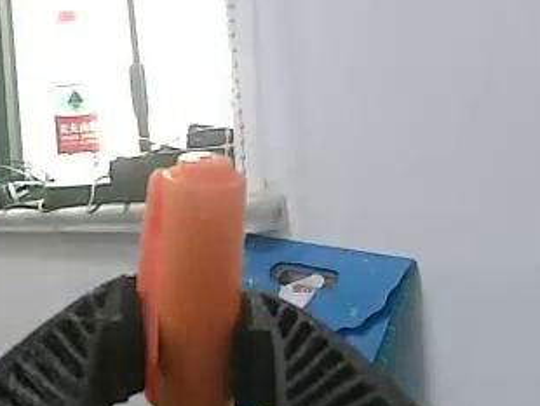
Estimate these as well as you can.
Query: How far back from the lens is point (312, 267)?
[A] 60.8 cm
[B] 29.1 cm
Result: [A]
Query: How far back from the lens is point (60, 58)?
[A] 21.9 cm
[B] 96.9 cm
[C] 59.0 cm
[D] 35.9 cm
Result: [B]
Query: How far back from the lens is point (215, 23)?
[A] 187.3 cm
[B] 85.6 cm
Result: [B]
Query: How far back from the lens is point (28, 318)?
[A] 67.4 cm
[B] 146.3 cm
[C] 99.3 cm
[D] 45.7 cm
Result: [C]
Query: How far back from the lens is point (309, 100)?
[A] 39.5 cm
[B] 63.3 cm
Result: [B]
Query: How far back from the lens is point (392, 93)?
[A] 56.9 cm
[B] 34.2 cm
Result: [A]
